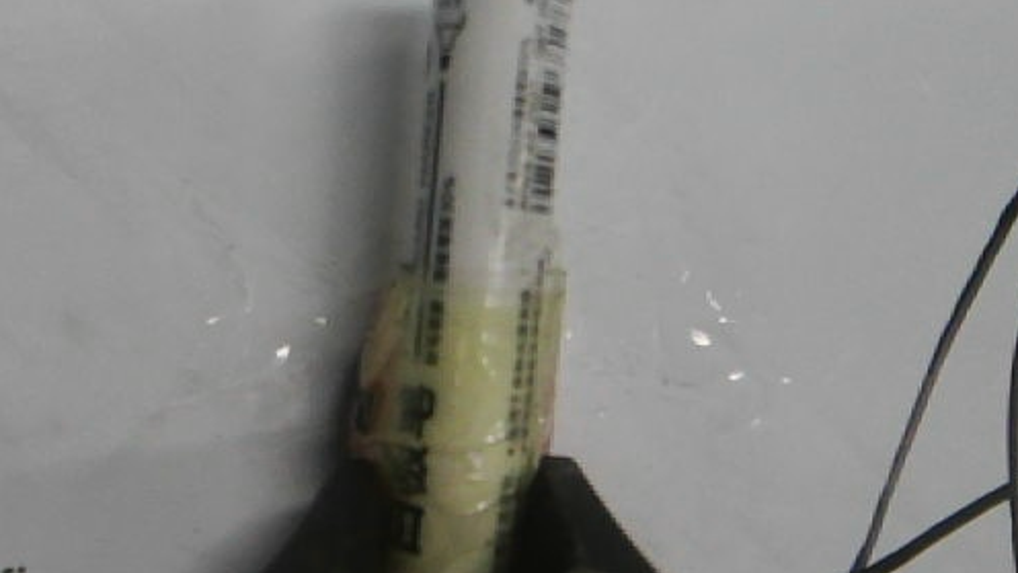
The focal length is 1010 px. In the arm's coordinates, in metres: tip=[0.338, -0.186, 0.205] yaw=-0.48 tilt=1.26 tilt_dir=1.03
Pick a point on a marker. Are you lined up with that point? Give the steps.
Marker: pixel (497, 103)
Going straight down, the gripper lands at: (453, 534)
Gap right in the image ≈ -0.005 m (measured in the arm's xy plane; from this camera angle, the point appears right of the landing spot)
Gap up in the image ≈ 0.016 m
Image right, in the arm's axes = (cos(yaw), sin(yaw)) = (cos(-0.48), sin(-0.48)) = (0.887, -0.462)
Image up, in the arm's axes = (-sin(yaw), cos(yaw)) = (0.462, 0.887)
Move = gap right × image right + gap up × image up = -0.005 × (0.887, -0.462) + 0.016 × (0.462, 0.887) = (0.003, 0.017) m
Goal = tip + move = (0.338, -0.186) + (0.003, 0.017) = (0.341, -0.169) m
Distance to move = √(0.003² + 0.017²) = 0.017 m
Lined up (within 0.02 m)? 0.017 < 0.02, so yes
